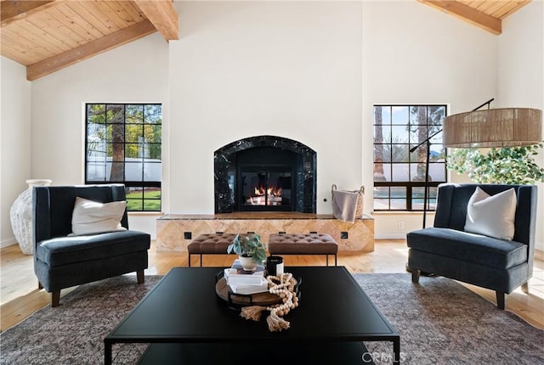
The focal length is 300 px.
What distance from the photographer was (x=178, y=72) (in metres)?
4.46

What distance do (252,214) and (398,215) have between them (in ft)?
7.55

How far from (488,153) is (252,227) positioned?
10.9ft

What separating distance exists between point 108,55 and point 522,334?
5.81 m

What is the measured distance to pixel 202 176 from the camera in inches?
177

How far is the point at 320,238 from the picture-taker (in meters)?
3.16

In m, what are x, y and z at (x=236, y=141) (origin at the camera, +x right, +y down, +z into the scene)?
(-0.53, -0.61, 4.50)

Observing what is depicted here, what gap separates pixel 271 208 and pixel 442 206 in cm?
242

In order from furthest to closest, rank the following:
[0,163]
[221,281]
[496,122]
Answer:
[0,163] → [496,122] → [221,281]

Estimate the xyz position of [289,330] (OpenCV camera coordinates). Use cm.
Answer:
(8, 66, 134)

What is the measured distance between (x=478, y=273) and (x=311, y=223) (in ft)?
6.73

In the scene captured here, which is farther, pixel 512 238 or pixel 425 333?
pixel 512 238

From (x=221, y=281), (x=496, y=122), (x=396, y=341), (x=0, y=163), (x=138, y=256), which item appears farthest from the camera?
(x=0, y=163)

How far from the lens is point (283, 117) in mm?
4508

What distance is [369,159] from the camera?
15.8ft

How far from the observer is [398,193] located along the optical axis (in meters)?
4.89

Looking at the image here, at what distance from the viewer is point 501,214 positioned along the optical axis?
104 inches

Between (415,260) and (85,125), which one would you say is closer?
(415,260)

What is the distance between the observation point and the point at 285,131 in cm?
452

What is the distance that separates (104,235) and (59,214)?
524mm

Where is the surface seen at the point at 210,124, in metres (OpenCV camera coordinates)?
(-0.92, -0.87, 4.50)

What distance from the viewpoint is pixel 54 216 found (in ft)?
9.20

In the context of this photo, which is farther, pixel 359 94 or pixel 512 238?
pixel 359 94
